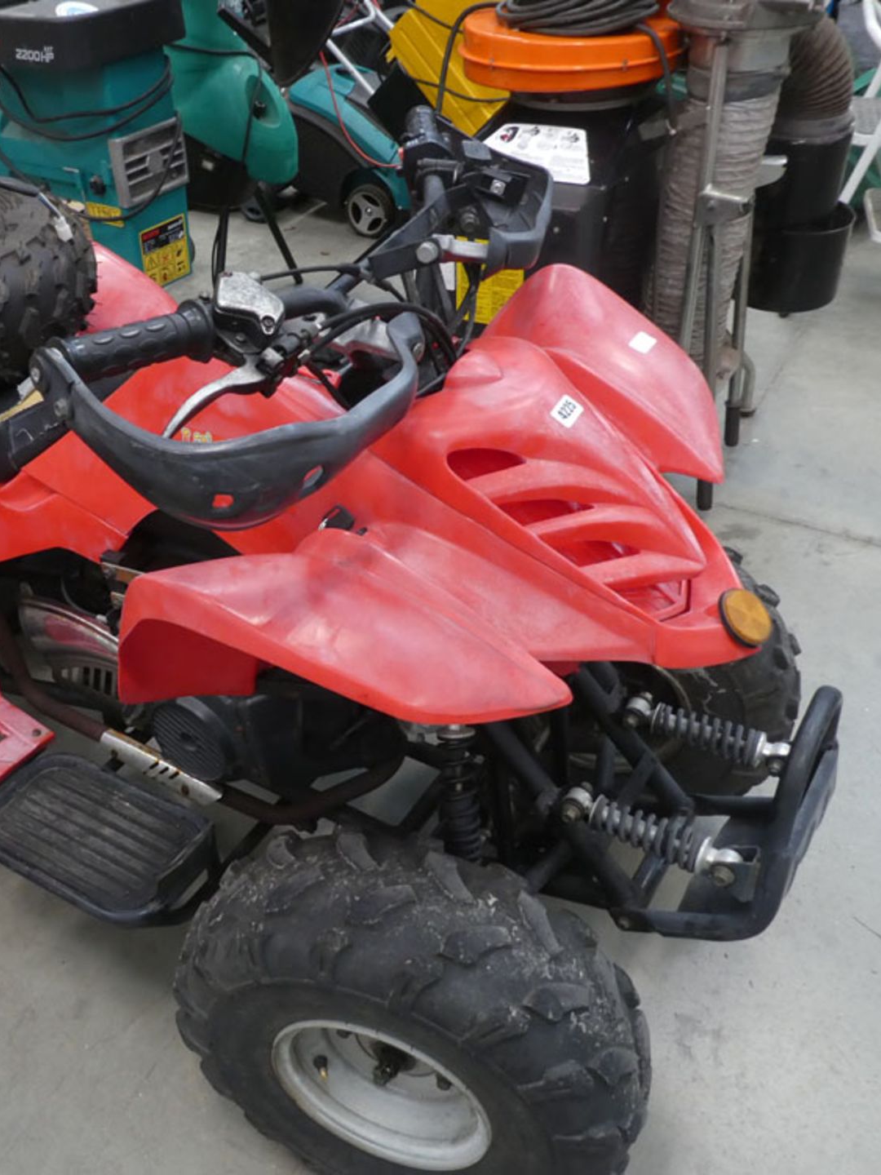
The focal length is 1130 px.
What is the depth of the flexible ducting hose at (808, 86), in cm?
295.3
